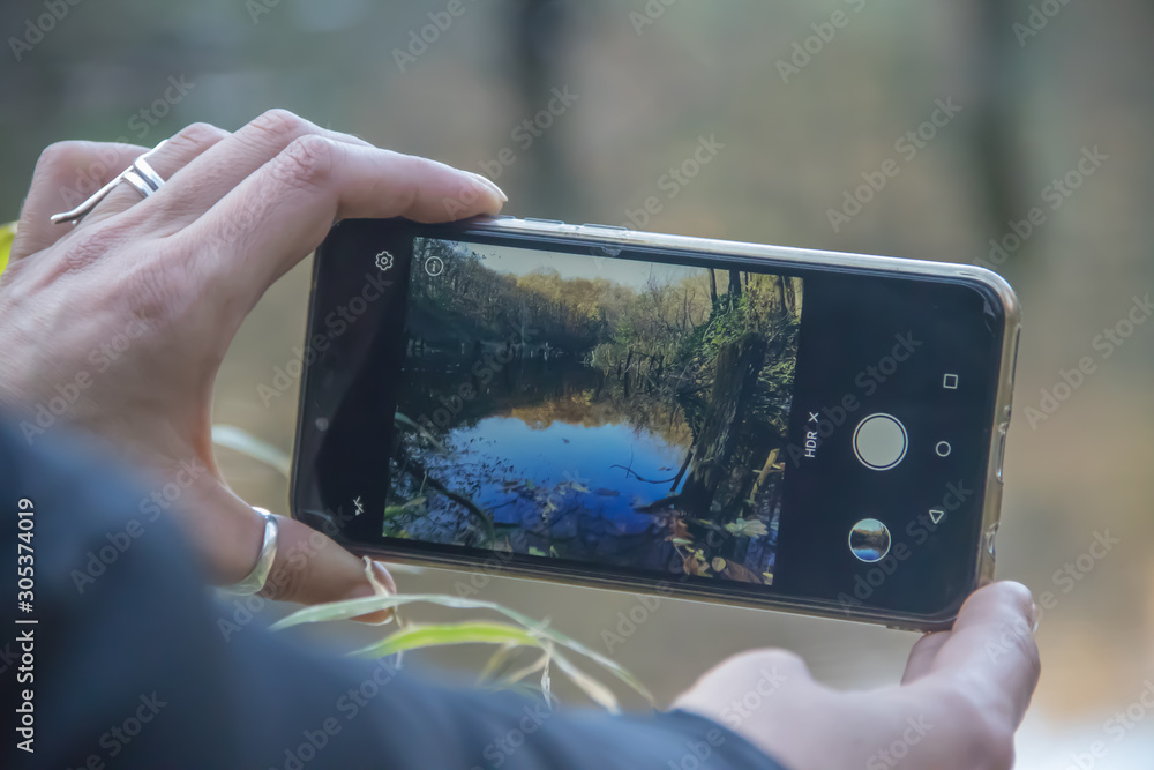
Prompt: Find the true width of the smartphone at column 657, row 413. Tell me briefly.
Response: About 0.077 metres across.

Prompt: Say the depth of the silver ring at column 128, row 176. Tell me briefly.
Response: About 0.205 metres from the camera.

Prompt: What is the maximum extent of the silver ring at column 128, row 176? Tell me briefly.
Response: That's around 0.031 metres.

Prompt: From the image, estimate how long the smartphone at column 657, row 413 really is. Tell me briefly.
Response: 0.160 metres end to end.

